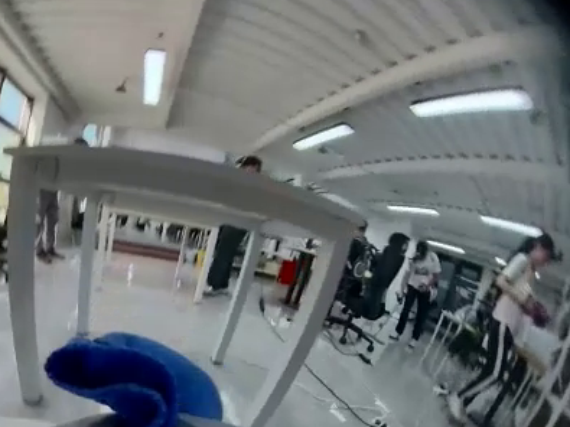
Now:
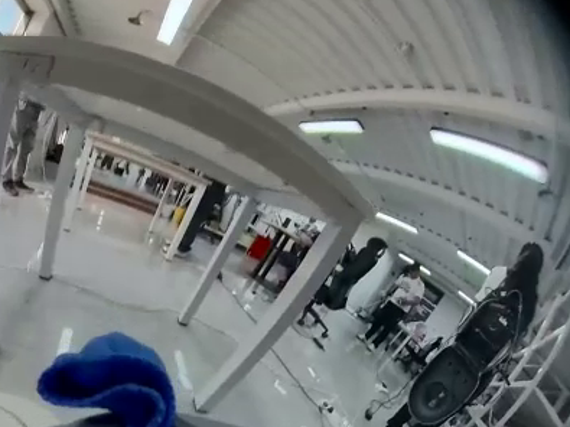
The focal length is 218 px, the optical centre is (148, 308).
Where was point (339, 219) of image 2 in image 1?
[331, 235]
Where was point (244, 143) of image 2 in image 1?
[223, 195]
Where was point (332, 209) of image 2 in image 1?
[321, 229]
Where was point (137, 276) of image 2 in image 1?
[168, 322]
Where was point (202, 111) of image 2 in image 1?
[182, 179]
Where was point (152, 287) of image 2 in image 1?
[183, 332]
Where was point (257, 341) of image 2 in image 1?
[286, 362]
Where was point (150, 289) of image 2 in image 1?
[182, 333]
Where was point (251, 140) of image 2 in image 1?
[229, 191]
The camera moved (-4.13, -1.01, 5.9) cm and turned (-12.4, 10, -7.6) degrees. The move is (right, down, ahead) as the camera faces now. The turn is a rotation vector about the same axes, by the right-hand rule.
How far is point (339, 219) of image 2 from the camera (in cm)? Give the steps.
Match in image 1: (331, 235)
Lens distortion: too large to triangulate
Estimated depth ≈ 34.2 cm
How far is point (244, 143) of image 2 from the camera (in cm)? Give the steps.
Match in image 1: (223, 195)
Lens distortion: too large to triangulate
Estimated depth ≈ 28.4 cm
